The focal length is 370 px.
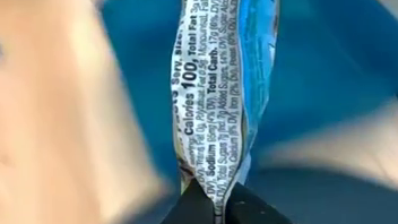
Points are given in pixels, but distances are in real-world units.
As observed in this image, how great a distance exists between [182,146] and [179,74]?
18mm

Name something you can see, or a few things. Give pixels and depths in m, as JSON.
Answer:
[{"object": "granola bar", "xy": [227, 50], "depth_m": 0.091}]

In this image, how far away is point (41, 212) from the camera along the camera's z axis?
0.280m

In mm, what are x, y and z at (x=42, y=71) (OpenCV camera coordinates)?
(-166, -42, 380)

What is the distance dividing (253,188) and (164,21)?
0.682 feet

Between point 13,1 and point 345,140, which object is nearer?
point 345,140

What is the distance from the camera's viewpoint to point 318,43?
41.8 cm

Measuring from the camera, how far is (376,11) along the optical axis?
0.368 meters

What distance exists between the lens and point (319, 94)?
0.366 meters

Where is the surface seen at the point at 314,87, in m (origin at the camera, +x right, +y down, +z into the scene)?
(0.115, -0.024, 0.373)

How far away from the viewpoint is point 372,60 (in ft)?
1.254

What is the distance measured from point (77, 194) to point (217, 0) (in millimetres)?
246

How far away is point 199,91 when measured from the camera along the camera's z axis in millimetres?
89

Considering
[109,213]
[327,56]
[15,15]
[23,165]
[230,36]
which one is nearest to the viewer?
[230,36]

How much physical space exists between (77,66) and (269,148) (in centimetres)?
21.9

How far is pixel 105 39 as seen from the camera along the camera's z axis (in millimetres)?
416

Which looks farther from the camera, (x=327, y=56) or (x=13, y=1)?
(x=13, y=1)

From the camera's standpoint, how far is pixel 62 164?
30.8cm
